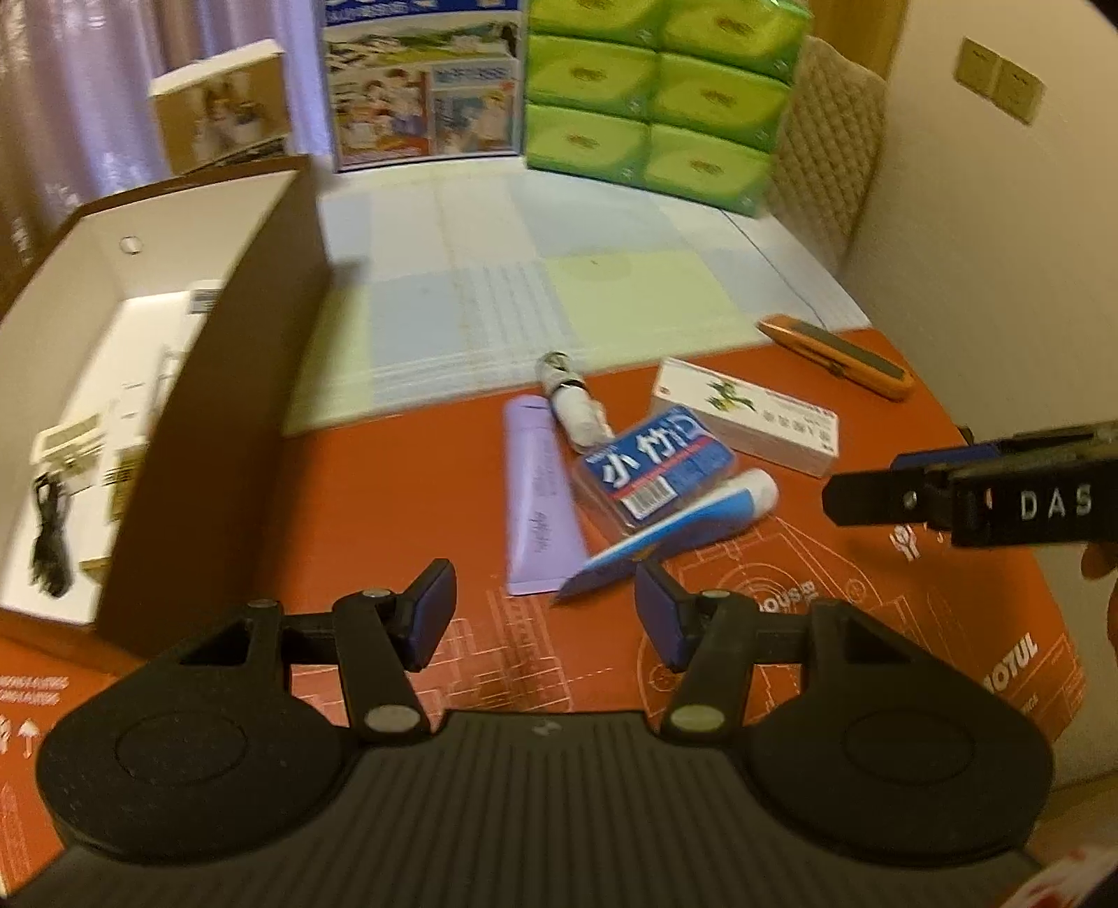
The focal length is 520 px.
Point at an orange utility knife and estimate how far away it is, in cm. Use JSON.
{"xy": [824, 348], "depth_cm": 36.7}
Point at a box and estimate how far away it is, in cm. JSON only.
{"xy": [766, 424], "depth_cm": 30.4}
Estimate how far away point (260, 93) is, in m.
0.35
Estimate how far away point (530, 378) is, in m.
0.35
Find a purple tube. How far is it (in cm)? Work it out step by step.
Pixel: (541, 531)
Endpoints: (506, 495), (571, 494)
Size in pixels = sqrt((571 - 506)**2 + (495 - 494)**2) = 65 px
Actual size ~ 3.4 cm
Distance = focal length * actual size / size in pixels = 520 * 3.4 / 65 = 27.2 cm
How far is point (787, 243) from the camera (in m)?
0.48
